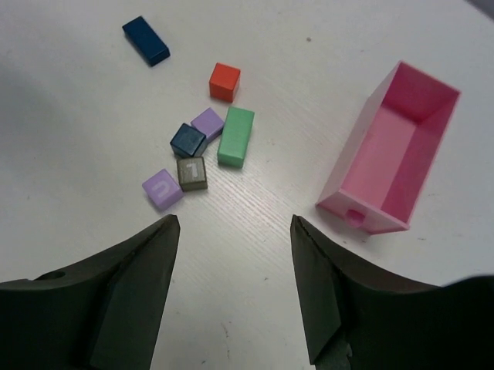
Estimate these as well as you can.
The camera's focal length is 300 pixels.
Of the two objects the pink rectangular tray near (373, 188) and the green block near (237, 129), the farther one from the fingertips is the pink rectangular tray.
Horizontal move in the image needed to bring the small blue block near (140, 32) to the pink rectangular tray near (373, 188): right.
Vertical direction of the small blue block near (140, 32) from the purple block near (162, 188) in the frame: up
Moving the pink rectangular tray near (373, 188) over to the purple block near (162, 188) requires a horizontal shift in the frame to the left.
